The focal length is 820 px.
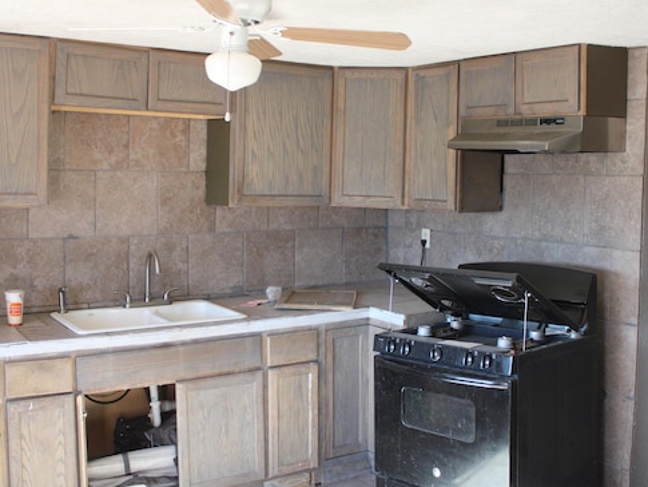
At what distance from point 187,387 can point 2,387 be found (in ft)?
2.51

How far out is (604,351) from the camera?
367cm

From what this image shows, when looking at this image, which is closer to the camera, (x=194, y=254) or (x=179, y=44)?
(x=179, y=44)

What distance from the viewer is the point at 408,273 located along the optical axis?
3434 millimetres

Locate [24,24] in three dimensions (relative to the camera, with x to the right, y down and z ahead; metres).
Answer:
(-1.16, -0.85, 3.19)

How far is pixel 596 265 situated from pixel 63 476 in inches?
96.7

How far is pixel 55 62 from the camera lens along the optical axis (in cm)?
350

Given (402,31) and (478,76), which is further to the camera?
(478,76)

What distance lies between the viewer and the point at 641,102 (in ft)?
11.4

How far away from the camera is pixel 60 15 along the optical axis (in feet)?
9.77

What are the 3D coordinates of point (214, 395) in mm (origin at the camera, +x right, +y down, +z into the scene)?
(-487, 674, 3648)

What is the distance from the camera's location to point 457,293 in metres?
3.57

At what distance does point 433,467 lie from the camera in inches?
133

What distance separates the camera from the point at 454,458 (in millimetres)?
3291

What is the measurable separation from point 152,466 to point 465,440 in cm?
141

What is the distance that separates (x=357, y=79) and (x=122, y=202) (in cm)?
134

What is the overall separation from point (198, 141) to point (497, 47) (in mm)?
1593

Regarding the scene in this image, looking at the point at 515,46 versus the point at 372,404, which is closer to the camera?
the point at 515,46

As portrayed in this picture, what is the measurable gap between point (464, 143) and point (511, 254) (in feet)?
2.30

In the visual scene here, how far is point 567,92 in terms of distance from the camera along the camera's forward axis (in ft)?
11.2

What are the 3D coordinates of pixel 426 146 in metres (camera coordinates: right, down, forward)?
(0.51, -0.48, 4.08)
